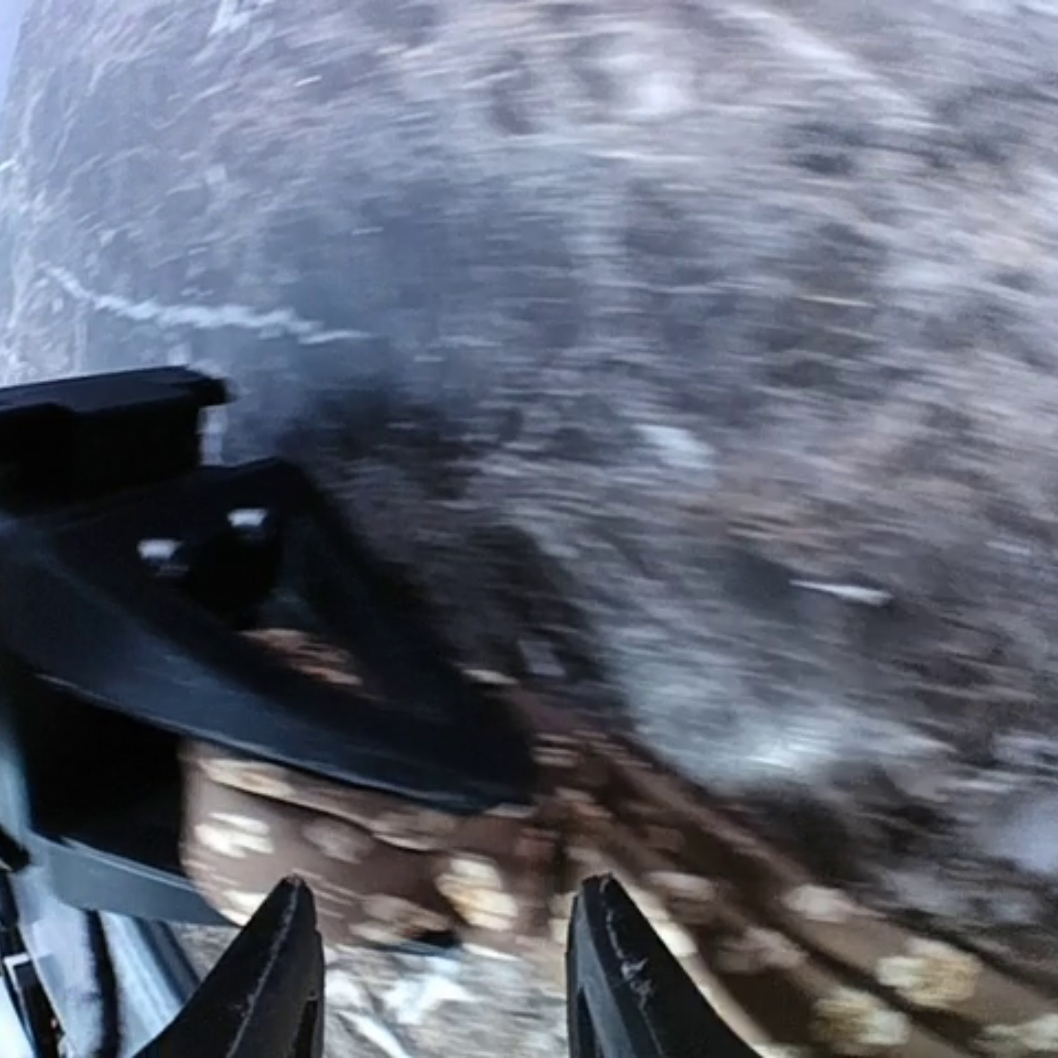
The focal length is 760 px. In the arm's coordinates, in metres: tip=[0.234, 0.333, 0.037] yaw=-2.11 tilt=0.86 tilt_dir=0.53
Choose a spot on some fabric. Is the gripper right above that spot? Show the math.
Fabric: pixel (812, 975)
Spot straight below the gripper: (539, 861)
Offset right in the picture ≈ 0.043 m
Offset up in the picture ≈ -0.011 m
Picture right, in the arm's axes = (cos(yaw), sin(yaw)) = (cos(-2.11), sin(-2.11)) = (-0.513, -0.858)
Picture up, in the arm's axes = (-sin(yaw), cos(yaw)) = (0.858, -0.513)
Move = offset right · picture right + offset up · picture up = 0.043 · (-0.513, -0.858) + (-0.011) · (0.858, -0.513) = (-0.031, -0.031) m
Goal = tip + move = (0.234, 0.333) + (-0.031, -0.031) = (0.203, 0.302) m
Length of the move = √((-0.031)² + (-0.031)²) = 0.044 m
Lined up (within 0.02 m)? 0.044 ≥ 0.02, so no
